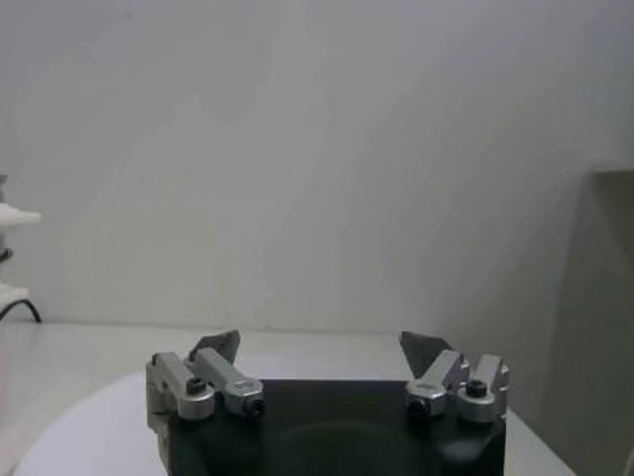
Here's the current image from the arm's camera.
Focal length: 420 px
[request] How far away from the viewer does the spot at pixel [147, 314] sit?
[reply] Looks like 64.7 centimetres.
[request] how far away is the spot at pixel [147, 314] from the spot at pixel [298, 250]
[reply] 25.6 centimetres or so.
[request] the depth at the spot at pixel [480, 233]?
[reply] That's 65.8 centimetres.
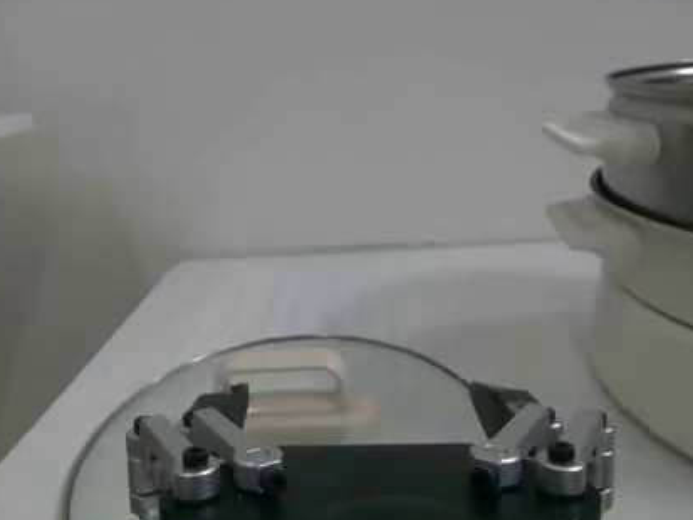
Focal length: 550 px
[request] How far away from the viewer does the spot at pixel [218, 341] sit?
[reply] Looks like 52.0 centimetres.
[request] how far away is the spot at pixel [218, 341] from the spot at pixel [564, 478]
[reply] 41.3 centimetres or so.
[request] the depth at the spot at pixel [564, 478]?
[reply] That's 14.9 centimetres.
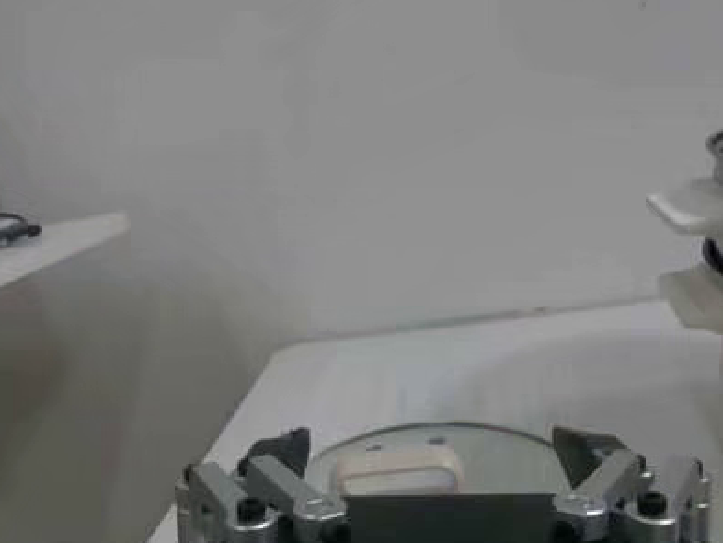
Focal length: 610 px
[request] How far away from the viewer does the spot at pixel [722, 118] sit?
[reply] Looks like 62.6 centimetres.
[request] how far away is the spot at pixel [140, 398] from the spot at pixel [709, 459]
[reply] 71.5 centimetres or so.
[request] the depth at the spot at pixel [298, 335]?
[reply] That's 78.7 centimetres.
